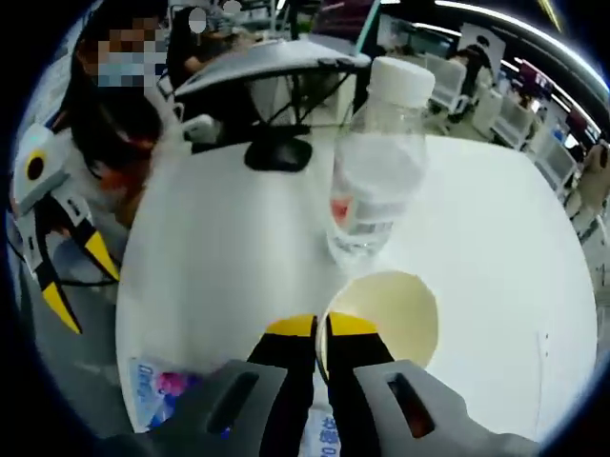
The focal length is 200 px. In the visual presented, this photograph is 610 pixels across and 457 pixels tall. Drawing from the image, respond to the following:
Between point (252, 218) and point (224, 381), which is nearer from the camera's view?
point (224, 381)

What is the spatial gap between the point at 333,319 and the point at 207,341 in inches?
5.41

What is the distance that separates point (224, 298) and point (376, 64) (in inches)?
8.39

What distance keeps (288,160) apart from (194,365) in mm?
267

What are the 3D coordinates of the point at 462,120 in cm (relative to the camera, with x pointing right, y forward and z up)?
(231.9, 221.2, 160.7)

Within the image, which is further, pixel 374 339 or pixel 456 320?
pixel 456 320

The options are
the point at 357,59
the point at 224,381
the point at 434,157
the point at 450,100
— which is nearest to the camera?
the point at 224,381

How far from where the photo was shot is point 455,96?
133.4 cm

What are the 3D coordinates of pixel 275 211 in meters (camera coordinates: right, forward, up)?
(-0.044, 0.233, 0.013)

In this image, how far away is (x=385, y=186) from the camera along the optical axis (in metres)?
0.103

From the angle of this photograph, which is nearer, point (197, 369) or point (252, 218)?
point (197, 369)

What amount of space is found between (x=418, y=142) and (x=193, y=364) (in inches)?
9.70

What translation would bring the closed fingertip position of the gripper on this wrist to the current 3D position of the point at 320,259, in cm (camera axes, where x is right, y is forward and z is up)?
(-0.5, 7.2, 1.9)

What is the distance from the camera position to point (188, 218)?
22.5 centimetres

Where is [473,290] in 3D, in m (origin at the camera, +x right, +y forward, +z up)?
(0.187, 0.173, -0.080)

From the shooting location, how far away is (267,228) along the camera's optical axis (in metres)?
0.220

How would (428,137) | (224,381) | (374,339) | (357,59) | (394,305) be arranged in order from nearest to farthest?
(224,381) < (374,339) < (394,305) < (357,59) < (428,137)

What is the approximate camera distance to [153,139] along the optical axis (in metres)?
0.385

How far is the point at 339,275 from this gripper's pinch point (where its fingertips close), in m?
0.064

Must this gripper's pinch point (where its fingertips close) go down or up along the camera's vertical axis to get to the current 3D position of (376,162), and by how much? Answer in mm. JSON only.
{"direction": "up", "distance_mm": 86}

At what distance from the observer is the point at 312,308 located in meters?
0.171

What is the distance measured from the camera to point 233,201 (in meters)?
0.241

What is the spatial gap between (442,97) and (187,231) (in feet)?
7.509

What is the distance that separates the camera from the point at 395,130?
85 mm

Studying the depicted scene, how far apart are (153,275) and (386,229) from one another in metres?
0.250

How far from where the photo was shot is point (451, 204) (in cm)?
24.9

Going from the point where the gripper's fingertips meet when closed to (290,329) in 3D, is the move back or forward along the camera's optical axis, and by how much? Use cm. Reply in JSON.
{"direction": "back", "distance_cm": 4.2}
